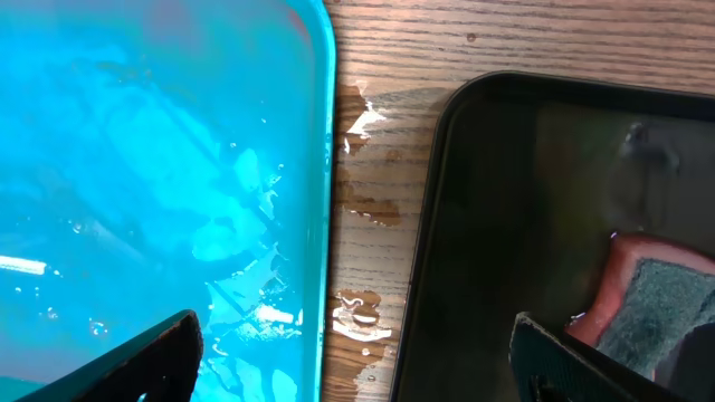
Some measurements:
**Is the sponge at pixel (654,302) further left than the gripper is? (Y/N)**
N

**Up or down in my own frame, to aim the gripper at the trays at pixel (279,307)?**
Down

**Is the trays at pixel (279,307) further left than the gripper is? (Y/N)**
Y

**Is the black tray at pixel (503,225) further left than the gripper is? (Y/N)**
N

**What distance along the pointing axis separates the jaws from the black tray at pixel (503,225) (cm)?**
Approximately 9.4 cm

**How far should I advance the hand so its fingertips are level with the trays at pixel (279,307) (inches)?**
Approximately 4.1 in

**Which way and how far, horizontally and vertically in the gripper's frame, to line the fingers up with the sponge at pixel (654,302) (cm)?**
Right 13.5 cm, down 3.8 cm

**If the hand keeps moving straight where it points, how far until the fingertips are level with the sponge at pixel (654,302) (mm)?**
Approximately 58 mm

